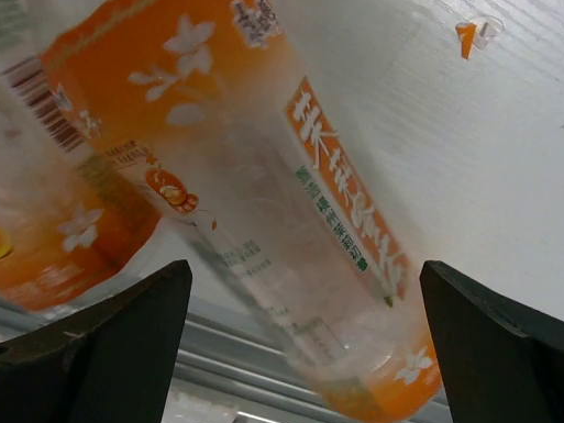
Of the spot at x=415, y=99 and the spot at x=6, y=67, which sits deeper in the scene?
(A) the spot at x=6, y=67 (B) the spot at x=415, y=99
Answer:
B
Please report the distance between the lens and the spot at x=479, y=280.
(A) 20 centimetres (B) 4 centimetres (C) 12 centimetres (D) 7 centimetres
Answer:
A
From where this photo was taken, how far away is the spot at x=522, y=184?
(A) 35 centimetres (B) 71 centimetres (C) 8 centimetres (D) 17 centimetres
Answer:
D
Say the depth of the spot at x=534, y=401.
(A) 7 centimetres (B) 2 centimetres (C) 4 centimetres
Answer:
A
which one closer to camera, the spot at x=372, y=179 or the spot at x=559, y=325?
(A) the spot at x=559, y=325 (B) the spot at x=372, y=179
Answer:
A
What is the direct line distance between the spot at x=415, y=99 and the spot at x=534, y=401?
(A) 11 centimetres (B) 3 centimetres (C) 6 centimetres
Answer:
A
